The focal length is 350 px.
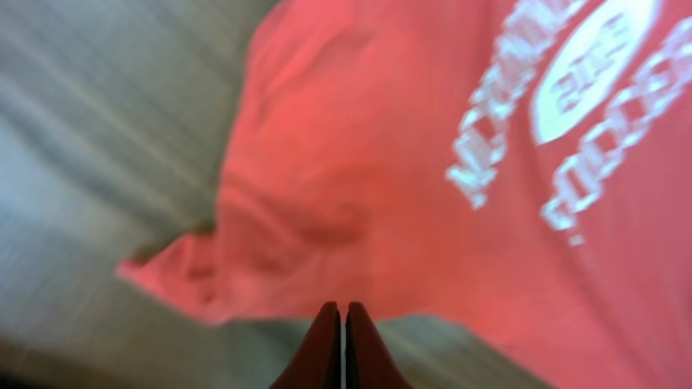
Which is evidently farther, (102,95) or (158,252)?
(158,252)

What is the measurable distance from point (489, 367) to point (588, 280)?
0.123m

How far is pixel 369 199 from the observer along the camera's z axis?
0.234 meters

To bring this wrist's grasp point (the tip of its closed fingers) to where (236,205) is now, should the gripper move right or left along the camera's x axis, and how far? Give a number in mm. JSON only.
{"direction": "left", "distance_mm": 64}

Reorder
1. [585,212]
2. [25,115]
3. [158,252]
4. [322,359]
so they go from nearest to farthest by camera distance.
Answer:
[322,359], [25,115], [158,252], [585,212]

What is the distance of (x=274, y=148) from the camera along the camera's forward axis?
8.05 inches

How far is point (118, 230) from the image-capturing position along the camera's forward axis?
0.188 m

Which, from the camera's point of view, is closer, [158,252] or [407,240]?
[158,252]

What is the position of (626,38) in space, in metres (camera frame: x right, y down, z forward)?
(0.212, -0.119, 0.263)

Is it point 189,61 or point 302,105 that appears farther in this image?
point 302,105

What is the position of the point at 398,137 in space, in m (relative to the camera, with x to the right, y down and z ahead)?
(0.034, -0.038, 0.229)

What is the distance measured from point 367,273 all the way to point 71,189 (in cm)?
17.9

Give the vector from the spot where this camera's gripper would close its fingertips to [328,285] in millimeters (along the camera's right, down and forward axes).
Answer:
(-12, 28, 145)

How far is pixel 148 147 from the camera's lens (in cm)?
18.2

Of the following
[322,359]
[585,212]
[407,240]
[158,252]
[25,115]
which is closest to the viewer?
[322,359]

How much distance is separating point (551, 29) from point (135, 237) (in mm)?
295

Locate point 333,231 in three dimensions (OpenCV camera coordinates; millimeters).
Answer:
(-9, 24, 231)

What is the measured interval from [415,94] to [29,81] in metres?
0.202

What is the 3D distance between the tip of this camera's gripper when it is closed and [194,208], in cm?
13.6

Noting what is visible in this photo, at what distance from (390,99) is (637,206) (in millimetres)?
271

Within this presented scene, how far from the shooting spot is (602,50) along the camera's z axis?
0.847 ft

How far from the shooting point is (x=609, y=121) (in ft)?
0.924

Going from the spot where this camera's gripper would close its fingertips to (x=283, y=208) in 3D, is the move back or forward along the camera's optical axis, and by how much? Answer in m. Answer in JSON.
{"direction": "forward", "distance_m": 0.120}

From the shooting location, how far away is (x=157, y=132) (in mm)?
182

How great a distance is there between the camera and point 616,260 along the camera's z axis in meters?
0.328

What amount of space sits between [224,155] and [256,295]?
0.299 ft

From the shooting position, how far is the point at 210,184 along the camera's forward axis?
0.197 meters
